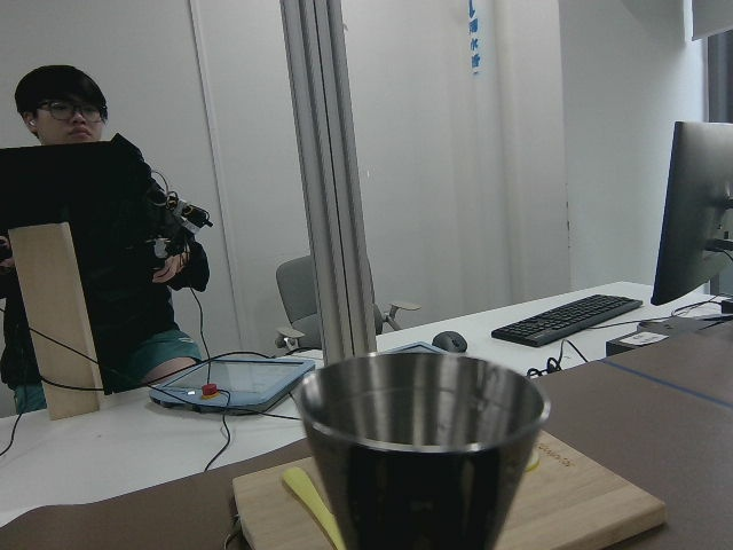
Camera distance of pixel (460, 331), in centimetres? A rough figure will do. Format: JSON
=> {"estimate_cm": 139}
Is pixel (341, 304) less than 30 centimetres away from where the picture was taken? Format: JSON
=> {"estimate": false}
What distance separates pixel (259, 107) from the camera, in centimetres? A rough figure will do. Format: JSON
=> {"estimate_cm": 245}
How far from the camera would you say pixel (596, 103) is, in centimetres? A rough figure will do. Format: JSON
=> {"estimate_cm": 239}
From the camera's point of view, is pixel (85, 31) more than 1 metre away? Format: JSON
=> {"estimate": true}
